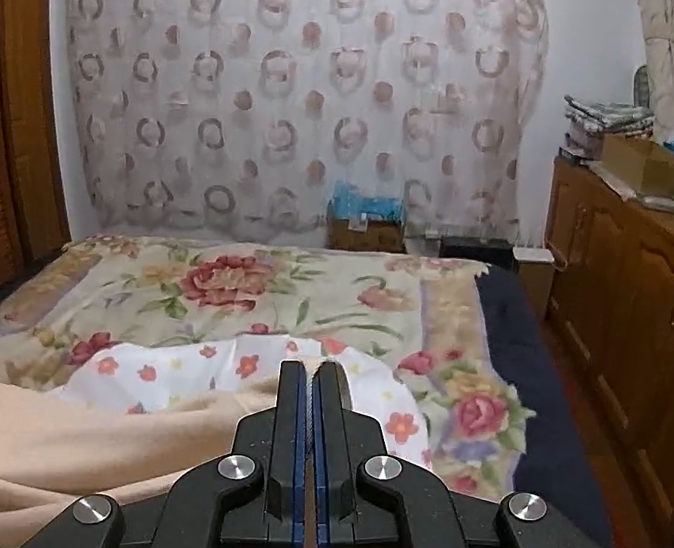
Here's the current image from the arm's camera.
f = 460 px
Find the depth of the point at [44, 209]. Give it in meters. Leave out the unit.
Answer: 1.872
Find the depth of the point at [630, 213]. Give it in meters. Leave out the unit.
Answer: 1.294
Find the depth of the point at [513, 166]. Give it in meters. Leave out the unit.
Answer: 1.905
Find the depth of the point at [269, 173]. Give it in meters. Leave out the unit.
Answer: 2.033
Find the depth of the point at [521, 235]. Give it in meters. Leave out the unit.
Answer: 2.047
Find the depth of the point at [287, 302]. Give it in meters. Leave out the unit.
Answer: 1.218
